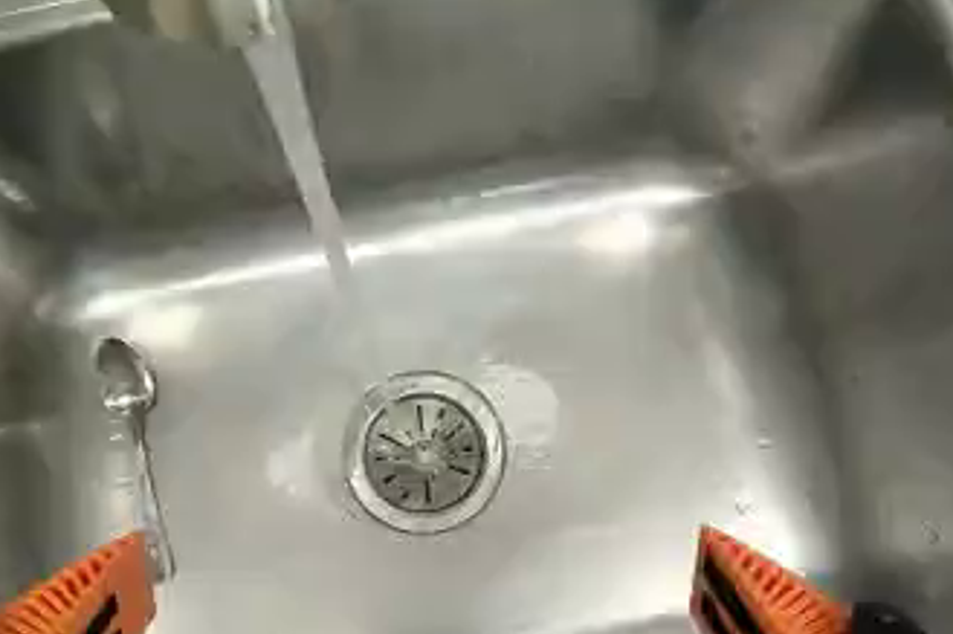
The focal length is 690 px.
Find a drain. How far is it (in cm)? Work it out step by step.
Location: (424, 438)
Edges: (425, 374), (425, 531)
Size in pixels = 531 − 374 = 157 px
Actual size ≈ 11.1 cm
Depth = focal length × actual size ÷ size in pixels = 690 × 11.1 ÷ 157 = 48.8 cm
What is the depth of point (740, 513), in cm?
46.1
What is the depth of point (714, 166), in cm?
47.3
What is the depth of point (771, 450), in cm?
45.9
